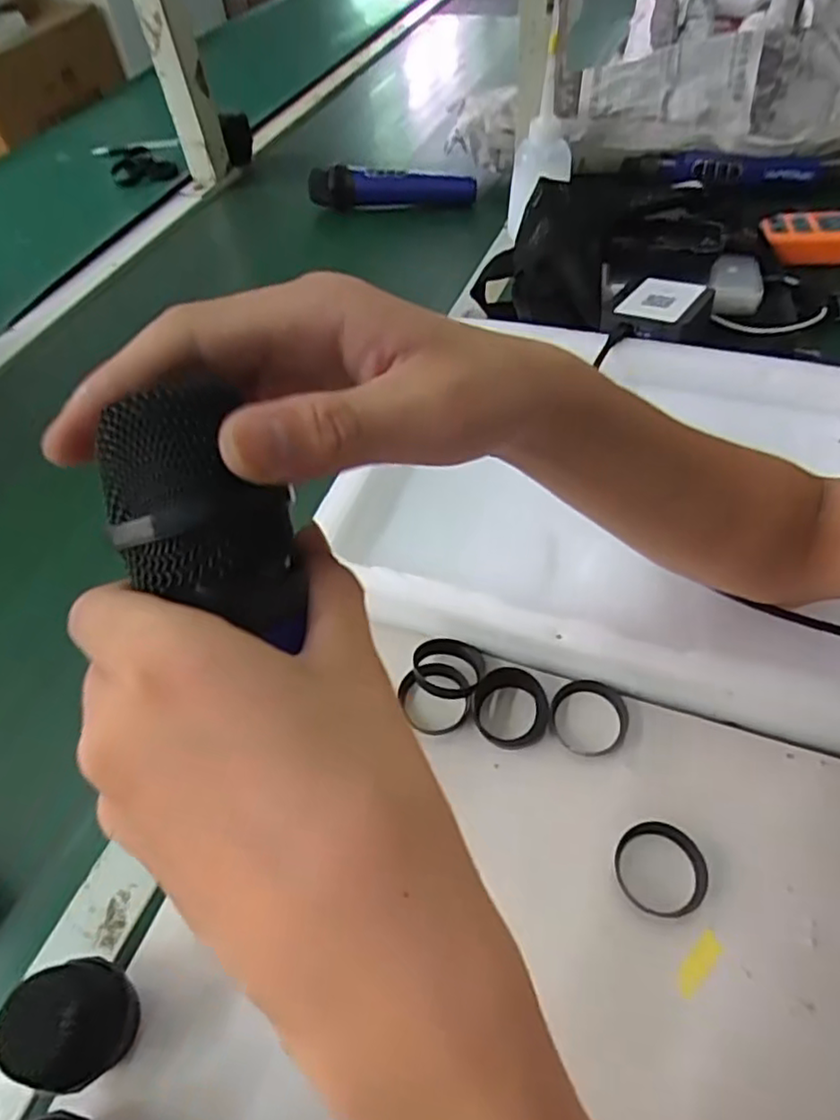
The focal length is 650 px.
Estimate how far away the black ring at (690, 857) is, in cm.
33.2
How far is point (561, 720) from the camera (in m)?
0.373
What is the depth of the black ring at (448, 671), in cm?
40.0
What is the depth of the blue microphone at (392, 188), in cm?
79.9
